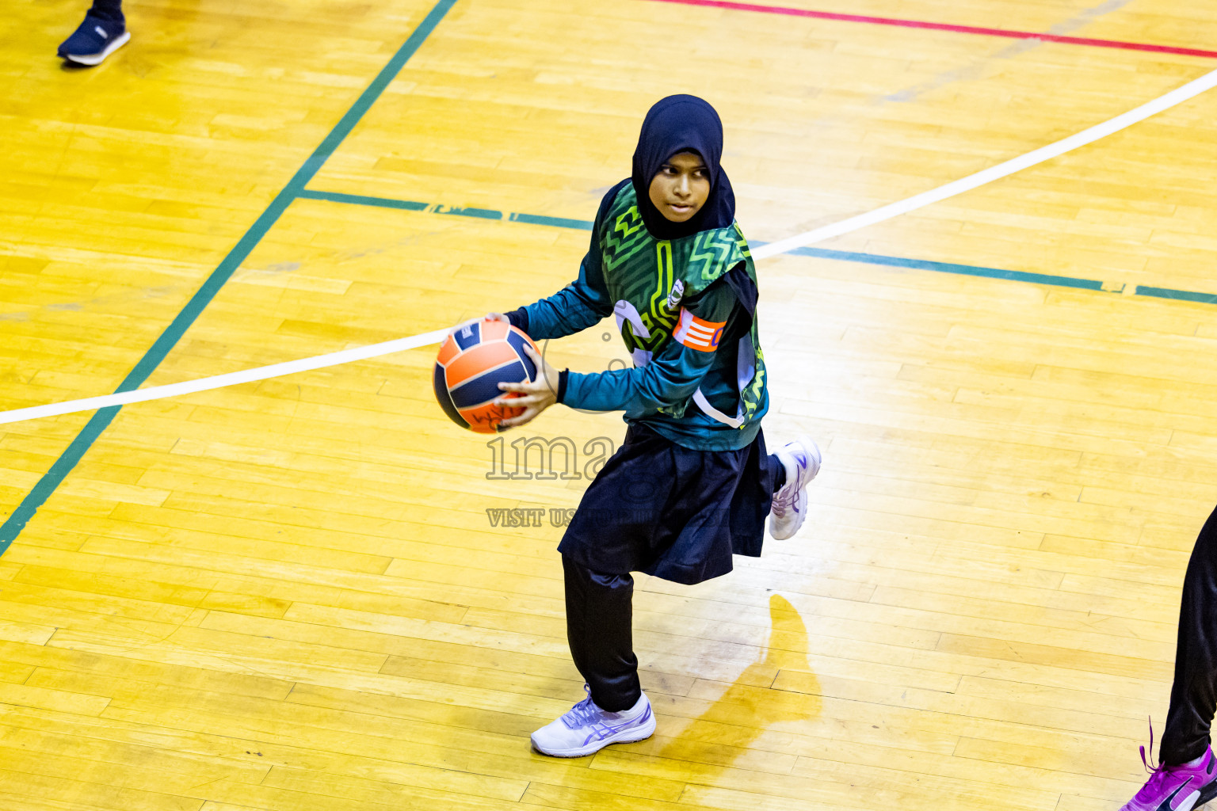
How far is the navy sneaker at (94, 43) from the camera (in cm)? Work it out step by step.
Edge pixels: (58, 54), (130, 36)
True size across the line of sight ≈ 36.8 cm
Size in pixels = sqrt((130 - 58)^2 + (54 - 36)^2) = 74 px
Focal length ≈ 2520 px
Distance from the camera = focal length * true size / size in pixels = 2520 * 36.8 / 74 = 1253.2 cm
